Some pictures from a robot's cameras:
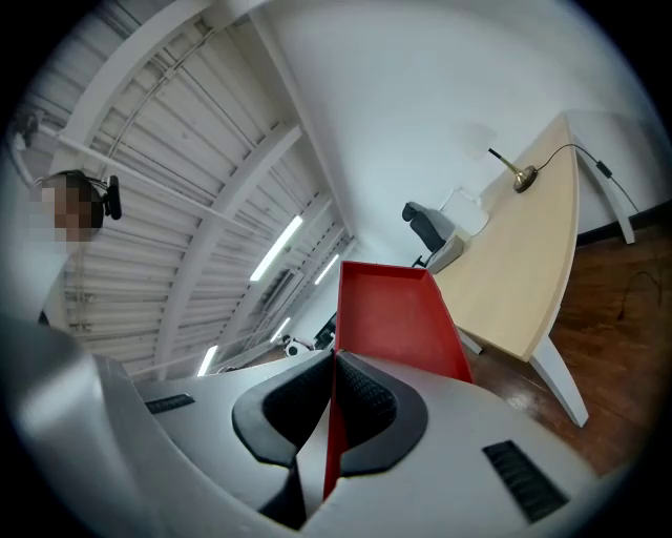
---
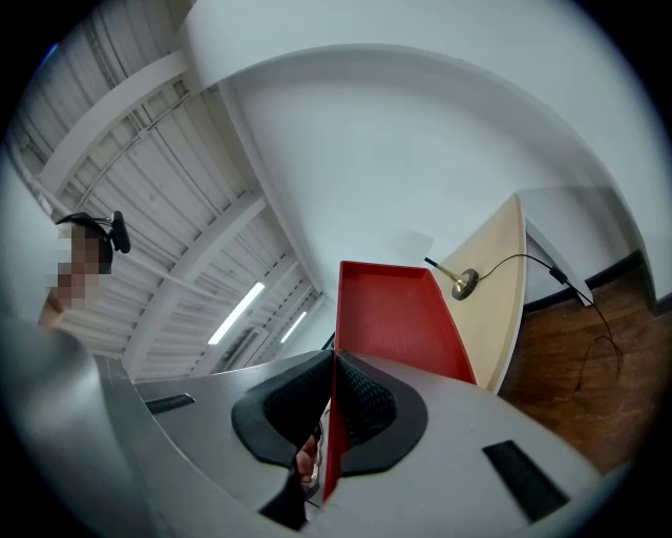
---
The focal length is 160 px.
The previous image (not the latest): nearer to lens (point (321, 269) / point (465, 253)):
point (465, 253)
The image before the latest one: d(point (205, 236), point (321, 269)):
3.77 metres
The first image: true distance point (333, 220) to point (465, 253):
4.62 metres
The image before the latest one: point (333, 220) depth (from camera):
4.99 metres
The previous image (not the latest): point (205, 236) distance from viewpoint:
1.66 metres
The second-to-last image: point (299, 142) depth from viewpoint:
1.91 metres
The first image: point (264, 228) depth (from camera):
2.84 metres
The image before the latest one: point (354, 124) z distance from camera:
1.25 metres
